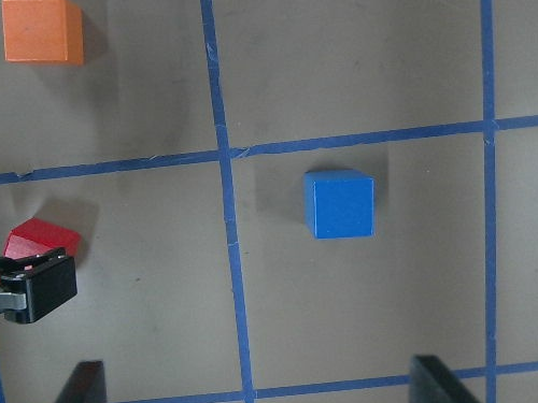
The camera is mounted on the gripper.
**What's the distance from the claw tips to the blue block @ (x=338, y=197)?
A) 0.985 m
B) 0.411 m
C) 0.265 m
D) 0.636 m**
C

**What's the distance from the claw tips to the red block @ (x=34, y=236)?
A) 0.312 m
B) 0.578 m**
A

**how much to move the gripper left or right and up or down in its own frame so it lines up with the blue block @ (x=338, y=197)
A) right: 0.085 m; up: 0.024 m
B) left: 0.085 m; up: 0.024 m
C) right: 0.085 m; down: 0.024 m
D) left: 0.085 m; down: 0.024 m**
A

